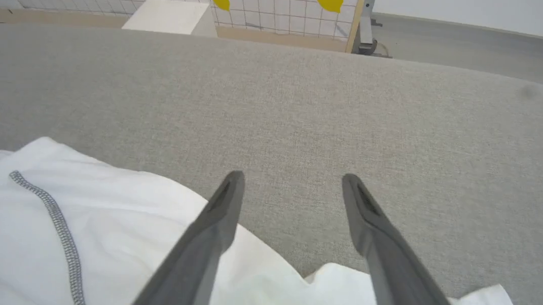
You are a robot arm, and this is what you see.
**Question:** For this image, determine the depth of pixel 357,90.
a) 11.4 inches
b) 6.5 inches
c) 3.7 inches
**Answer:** a

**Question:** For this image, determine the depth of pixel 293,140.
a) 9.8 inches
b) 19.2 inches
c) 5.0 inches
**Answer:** a

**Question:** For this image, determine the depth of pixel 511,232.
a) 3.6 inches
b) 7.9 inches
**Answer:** b

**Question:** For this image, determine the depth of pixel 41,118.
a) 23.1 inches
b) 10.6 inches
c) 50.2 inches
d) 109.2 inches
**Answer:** b

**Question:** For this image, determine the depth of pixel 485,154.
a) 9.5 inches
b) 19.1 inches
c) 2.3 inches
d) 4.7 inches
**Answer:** a

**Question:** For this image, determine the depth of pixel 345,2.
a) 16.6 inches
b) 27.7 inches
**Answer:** b

